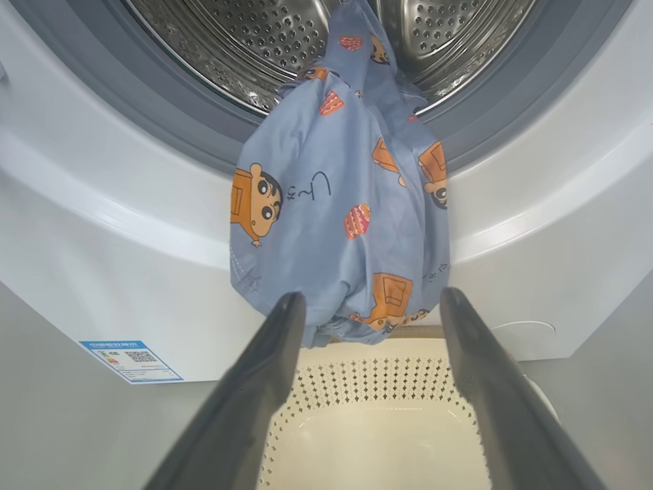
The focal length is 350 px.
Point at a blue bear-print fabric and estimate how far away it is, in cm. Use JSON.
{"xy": [341, 216], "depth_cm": 18.6}
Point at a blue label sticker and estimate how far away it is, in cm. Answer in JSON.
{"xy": [130, 360], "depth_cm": 37.7}
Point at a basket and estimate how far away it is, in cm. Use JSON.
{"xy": [368, 386], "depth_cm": 41.1}
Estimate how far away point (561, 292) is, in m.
0.337
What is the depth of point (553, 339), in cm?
41.3
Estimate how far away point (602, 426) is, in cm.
40.8
